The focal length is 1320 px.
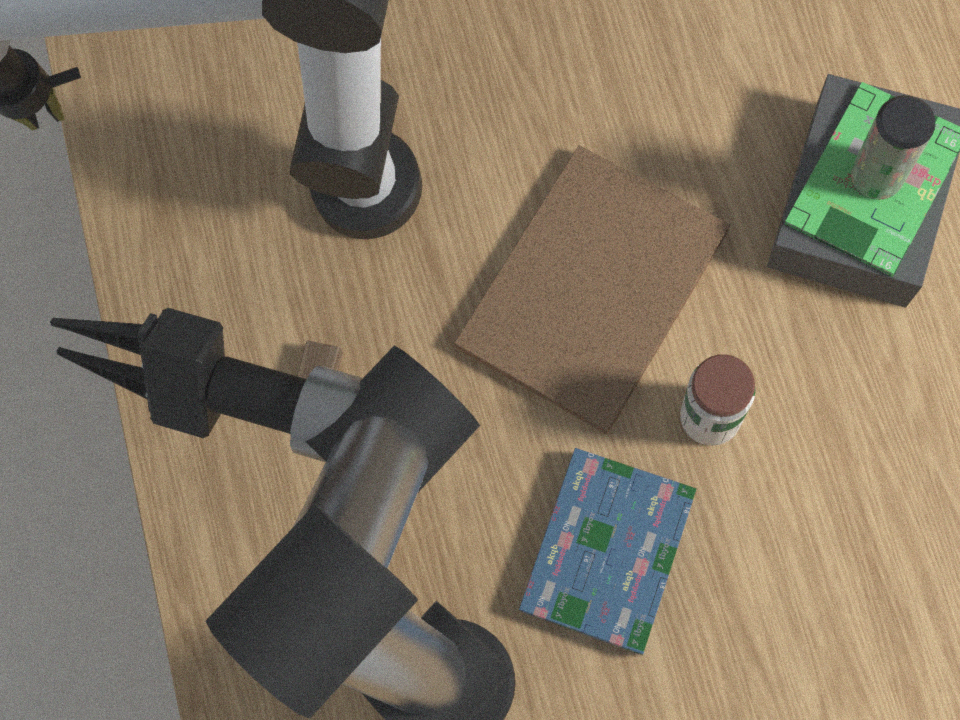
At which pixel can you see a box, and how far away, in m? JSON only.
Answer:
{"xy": [608, 551], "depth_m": 1.313}

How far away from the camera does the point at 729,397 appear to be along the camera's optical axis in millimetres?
1223

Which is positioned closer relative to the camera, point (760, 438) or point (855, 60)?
point (760, 438)

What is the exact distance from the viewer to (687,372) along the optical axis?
138.1 cm

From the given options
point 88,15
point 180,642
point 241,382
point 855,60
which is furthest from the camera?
point 855,60

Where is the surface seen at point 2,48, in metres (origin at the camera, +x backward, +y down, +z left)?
(-1.243, -0.294, 0.450)

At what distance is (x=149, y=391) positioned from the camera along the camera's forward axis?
103.3 centimetres

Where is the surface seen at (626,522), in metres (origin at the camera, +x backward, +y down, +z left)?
(-1.319, 0.162, -0.146)

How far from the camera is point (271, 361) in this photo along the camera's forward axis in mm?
1422

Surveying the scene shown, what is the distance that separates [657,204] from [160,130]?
57.0 cm

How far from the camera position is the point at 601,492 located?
132.9 centimetres

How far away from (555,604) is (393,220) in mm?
441

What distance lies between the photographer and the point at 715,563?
1329 millimetres

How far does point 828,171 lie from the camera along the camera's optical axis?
4.390 ft

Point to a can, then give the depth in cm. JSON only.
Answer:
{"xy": [892, 146], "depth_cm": 120.4}

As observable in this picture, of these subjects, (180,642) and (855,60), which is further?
(855,60)

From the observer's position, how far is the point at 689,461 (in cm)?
135.7

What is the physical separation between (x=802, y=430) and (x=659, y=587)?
0.733 ft

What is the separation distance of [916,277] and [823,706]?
43.2 cm
